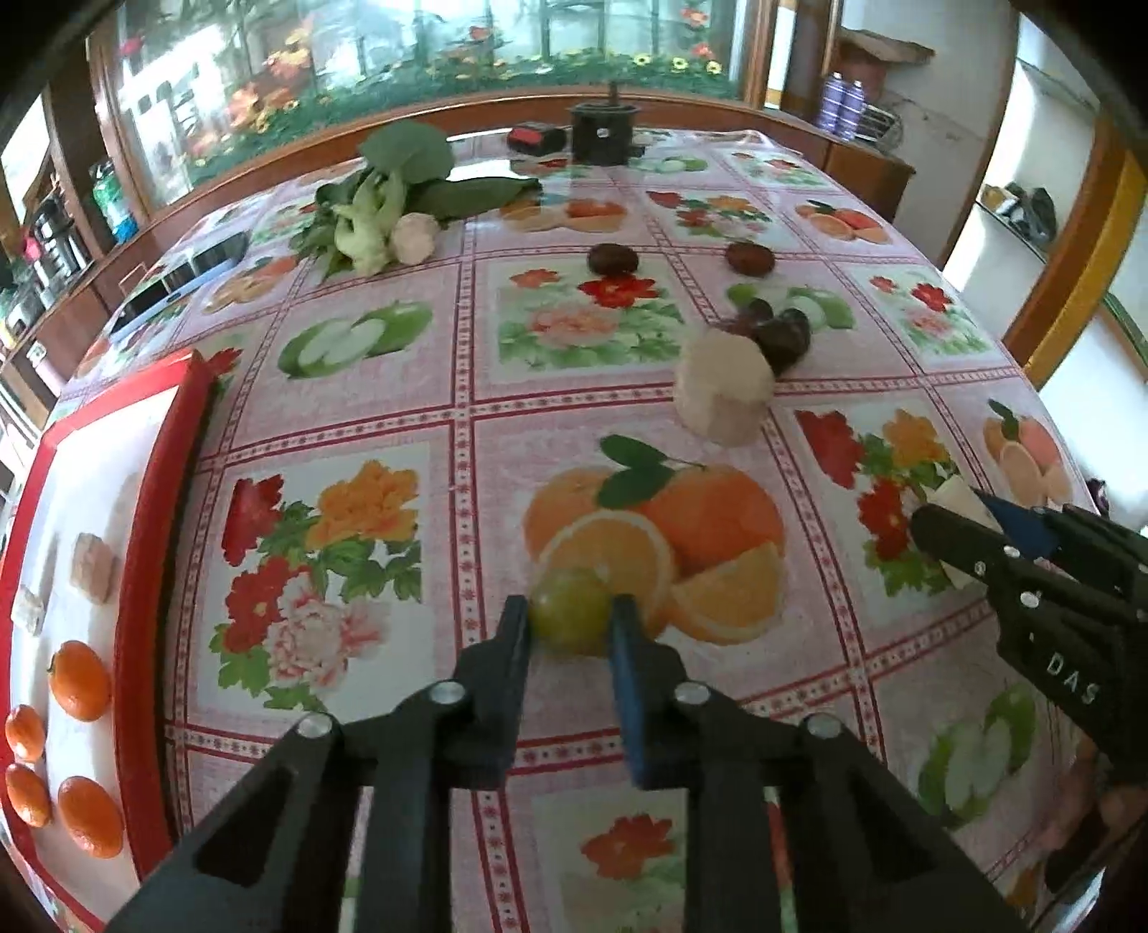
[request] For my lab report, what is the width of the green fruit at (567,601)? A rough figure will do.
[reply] 0.02 m.
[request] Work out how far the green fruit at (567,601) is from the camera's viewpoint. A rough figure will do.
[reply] 0.11 m.
